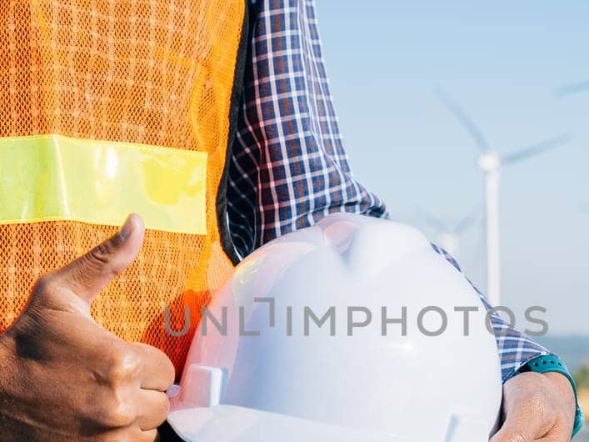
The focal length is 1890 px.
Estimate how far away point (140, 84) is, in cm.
143.1
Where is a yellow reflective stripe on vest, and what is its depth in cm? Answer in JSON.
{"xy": [15, 186], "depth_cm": 139.0}
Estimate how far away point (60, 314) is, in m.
1.266
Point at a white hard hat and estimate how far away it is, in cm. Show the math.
Position in the image: (346, 361)
Endpoints: (192, 345), (499, 379)
Apparent span = sqrt((499 - 192)^2 + (379 - 345)^2) = 309 px
Physical span: about 23.1 cm
Depth = focal length * physical span / apparent span = 1890 * 23.1 / 309 = 141.3 cm
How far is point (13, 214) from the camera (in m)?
1.387
